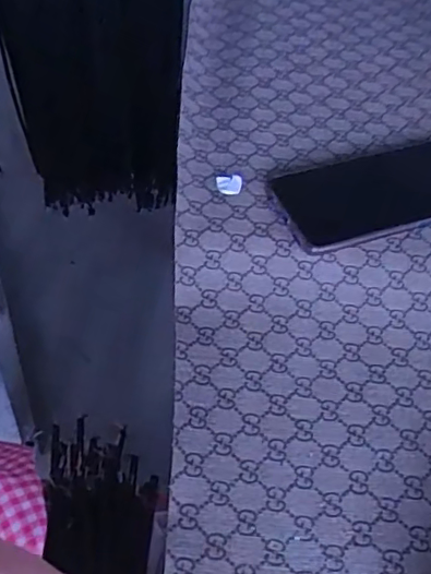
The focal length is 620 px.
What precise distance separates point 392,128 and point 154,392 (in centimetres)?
70.5

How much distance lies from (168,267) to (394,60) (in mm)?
609

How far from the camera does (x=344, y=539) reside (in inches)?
12.62

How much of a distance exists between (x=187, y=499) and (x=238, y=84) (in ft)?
1.109

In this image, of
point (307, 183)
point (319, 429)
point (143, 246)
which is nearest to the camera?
point (319, 429)

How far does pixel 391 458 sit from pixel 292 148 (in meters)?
0.241

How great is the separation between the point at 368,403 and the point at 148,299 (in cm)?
77.6

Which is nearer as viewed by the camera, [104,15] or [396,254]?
[396,254]

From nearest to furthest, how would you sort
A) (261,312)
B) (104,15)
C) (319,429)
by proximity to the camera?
(319,429)
(261,312)
(104,15)

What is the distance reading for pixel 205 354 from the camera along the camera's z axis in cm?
37.7

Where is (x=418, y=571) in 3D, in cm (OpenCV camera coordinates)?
(10.6, 14.8, 31.2)

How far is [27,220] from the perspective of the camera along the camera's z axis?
119.1 centimetres

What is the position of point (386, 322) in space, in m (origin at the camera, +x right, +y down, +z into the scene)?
(0.111, 0.023, 0.394)

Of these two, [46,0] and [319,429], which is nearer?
[319,429]

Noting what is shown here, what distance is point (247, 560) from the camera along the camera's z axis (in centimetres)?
31.2

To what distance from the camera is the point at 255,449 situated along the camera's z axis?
0.347 metres

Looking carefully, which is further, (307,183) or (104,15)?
(104,15)

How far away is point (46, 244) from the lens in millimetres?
1202

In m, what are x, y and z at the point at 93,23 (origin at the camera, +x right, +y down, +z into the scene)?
(-0.148, -0.318, 0.765)

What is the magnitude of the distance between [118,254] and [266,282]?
0.762 meters

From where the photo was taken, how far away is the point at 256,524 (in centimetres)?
32.3

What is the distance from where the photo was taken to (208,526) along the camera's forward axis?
32.1cm

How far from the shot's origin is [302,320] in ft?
1.292
